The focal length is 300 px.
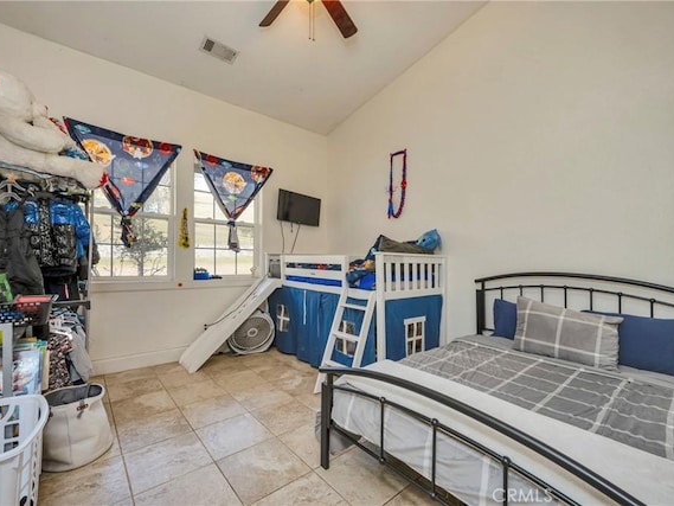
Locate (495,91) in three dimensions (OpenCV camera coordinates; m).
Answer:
(1.38, -1.40, 2.64)

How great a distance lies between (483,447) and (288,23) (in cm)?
324

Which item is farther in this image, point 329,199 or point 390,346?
point 329,199

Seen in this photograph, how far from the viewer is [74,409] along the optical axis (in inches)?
59.6

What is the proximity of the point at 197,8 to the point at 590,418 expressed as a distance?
11.9 feet

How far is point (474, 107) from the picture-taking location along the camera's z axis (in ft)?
9.11

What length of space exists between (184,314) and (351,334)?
1.90m

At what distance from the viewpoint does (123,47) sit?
268cm

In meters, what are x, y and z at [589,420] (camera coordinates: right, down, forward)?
(1.00, 0.66, 1.22)

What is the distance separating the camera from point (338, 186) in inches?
169

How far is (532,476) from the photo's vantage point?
34.9 inches

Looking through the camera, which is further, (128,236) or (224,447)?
(128,236)

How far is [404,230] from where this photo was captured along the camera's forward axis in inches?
132

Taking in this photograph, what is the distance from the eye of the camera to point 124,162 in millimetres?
2820

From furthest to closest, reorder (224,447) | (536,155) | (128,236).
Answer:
(128,236)
(536,155)
(224,447)

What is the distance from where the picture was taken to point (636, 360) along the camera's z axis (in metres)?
1.77

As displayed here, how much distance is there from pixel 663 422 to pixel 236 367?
2.93m

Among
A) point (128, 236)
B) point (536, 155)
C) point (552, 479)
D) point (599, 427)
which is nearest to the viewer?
point (552, 479)

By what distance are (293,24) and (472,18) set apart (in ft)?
5.47

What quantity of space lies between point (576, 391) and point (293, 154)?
3807mm

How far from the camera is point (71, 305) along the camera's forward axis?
6.61 ft

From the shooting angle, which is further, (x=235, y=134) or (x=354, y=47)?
(x=235, y=134)

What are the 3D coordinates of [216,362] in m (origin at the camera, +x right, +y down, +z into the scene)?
(-1.29, 1.16, 3.11)
